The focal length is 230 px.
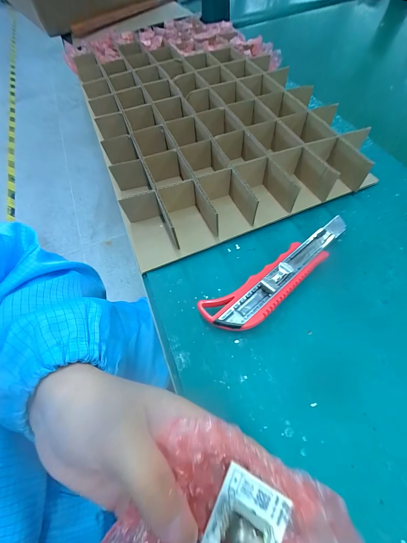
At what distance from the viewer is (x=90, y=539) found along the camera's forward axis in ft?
0.798

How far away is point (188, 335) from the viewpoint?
0.727ft

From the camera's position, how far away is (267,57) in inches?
15.73

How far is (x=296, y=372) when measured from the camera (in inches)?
7.79

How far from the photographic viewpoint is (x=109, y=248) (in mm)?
1209

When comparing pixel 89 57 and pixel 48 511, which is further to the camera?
pixel 89 57

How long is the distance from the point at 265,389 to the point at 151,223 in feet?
0.699

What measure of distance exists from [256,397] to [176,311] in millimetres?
103

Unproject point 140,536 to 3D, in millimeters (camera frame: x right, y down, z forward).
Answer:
(-30, 124, 109)

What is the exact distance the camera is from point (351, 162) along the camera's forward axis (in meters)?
0.264

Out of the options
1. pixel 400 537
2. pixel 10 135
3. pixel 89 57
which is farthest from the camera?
pixel 10 135

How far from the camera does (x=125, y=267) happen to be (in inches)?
45.08

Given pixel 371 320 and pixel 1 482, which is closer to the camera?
pixel 1 482

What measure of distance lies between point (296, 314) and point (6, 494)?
0.250 metres

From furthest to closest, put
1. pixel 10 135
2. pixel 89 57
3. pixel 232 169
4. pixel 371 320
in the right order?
pixel 10 135
pixel 89 57
pixel 232 169
pixel 371 320

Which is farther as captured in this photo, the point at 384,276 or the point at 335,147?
the point at 335,147

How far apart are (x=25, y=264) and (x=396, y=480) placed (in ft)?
1.187

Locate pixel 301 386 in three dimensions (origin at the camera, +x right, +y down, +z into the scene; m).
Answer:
(0.081, 0.095, 0.193)

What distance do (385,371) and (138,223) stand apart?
0.286m

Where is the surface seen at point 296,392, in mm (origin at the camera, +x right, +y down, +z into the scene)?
(76, 99, 191)

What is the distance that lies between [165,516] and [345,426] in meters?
0.147

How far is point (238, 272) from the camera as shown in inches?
9.78

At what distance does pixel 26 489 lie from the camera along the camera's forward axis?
0.545 feet
